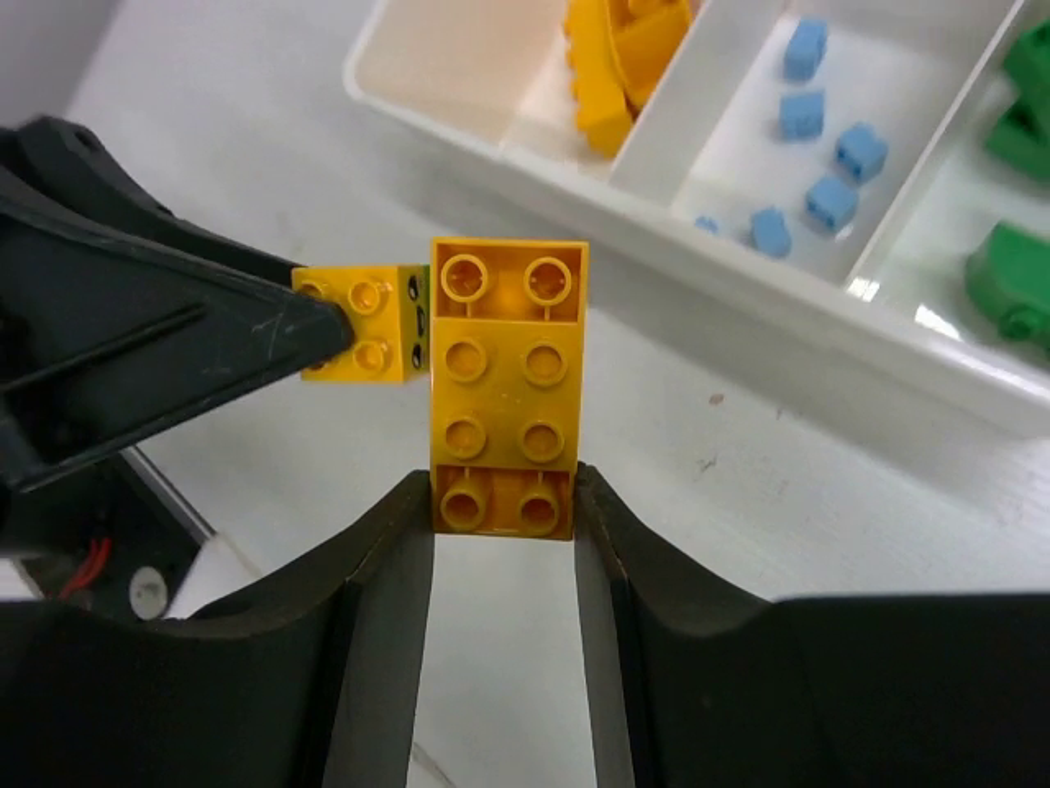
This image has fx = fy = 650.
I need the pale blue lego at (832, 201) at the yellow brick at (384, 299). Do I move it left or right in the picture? left
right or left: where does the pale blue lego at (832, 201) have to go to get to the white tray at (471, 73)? left
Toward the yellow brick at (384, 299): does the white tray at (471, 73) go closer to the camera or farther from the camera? closer
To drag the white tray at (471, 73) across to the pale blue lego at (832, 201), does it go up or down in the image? down
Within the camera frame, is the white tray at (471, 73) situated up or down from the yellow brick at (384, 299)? up
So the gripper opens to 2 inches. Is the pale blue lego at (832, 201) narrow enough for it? Yes
